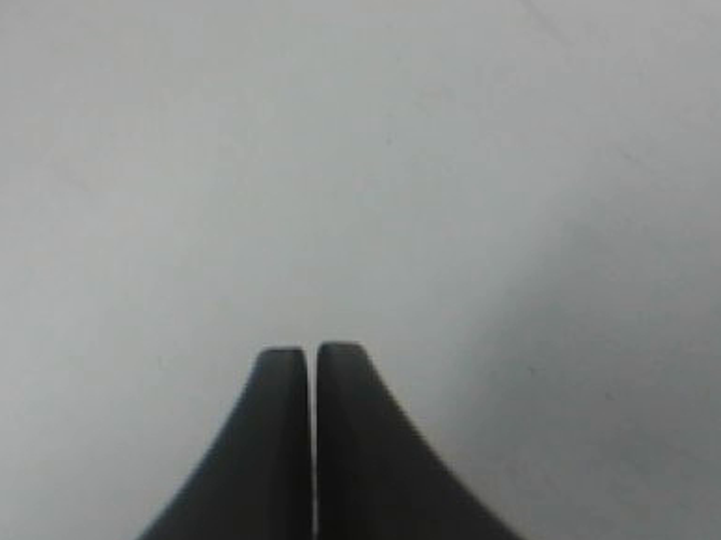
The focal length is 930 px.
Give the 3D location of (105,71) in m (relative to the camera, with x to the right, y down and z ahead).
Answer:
(-0.067, -0.052, 0.236)

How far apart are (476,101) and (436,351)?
6.5 centimetres

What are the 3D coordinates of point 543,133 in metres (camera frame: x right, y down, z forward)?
(0.047, -0.035, 0.241)

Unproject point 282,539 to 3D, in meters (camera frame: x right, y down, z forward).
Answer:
(-0.007, 0.022, 0.080)

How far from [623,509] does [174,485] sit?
10.9 centimetres

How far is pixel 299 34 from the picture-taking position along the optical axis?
0.239 m

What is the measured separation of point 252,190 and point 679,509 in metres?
0.129

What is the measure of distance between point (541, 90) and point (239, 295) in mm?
94

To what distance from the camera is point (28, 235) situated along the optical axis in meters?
0.233

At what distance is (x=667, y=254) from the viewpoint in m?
0.242

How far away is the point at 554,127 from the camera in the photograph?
24.1 cm

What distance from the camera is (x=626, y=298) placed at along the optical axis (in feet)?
0.789

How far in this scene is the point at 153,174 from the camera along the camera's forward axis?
0.771 ft

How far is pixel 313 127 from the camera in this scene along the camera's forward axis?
238mm

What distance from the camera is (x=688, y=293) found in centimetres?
24.2

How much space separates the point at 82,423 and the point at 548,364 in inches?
4.57

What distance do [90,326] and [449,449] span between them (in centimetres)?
9.4

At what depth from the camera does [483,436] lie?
0.237 meters
